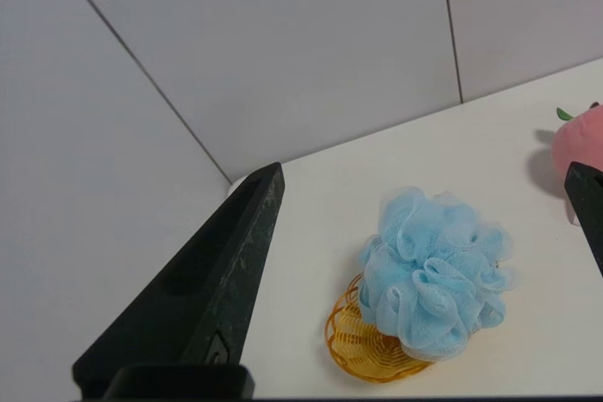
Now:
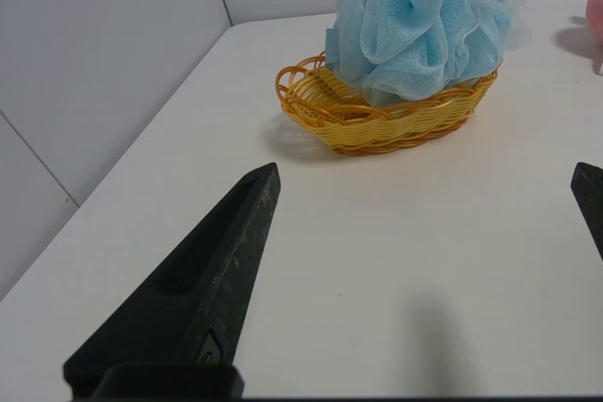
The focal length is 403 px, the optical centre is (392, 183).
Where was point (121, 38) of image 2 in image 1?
hidden
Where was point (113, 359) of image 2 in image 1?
on the gripper
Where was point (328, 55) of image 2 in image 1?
[364, 310]
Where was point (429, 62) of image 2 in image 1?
[453, 337]
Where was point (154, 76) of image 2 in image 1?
hidden
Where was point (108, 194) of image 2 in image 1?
out of view
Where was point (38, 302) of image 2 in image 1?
out of view
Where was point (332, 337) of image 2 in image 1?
out of view
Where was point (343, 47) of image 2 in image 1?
[380, 323]
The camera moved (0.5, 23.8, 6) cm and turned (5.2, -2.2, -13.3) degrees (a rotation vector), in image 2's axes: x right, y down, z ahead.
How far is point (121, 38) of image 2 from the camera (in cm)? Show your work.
Same point in image 1: hidden, so can't triangulate
Depth by eye ≈ 36.8 cm
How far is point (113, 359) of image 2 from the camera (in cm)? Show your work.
Same point in image 1: it moves with the camera, so can't triangulate
Depth by eye ≈ 6.2 cm
